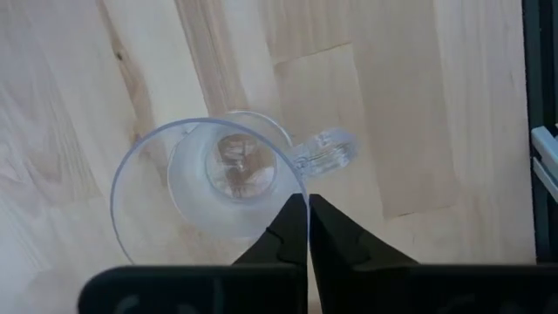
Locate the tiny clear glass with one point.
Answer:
(209,188)

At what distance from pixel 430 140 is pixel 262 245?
0.15 m

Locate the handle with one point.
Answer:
(324, 153)

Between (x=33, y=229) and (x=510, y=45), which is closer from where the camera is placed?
(x=510, y=45)

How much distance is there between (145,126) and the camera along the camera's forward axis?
184 millimetres

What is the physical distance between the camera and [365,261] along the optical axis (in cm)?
5.8

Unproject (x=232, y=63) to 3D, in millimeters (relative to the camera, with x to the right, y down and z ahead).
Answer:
(-30, -59, 171)

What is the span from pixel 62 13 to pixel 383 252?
0.22m

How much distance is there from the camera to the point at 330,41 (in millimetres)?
165

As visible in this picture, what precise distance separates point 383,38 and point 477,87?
2.51 inches

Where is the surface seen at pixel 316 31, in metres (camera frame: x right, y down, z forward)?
(0.020, -0.075, 0.164)

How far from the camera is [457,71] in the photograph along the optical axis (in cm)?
16.5

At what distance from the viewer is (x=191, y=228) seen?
0.20 m

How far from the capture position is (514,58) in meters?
0.16

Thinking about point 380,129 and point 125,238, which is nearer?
point 380,129

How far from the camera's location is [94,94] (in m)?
0.18

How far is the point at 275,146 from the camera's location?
0.572ft

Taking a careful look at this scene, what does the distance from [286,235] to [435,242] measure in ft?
0.54
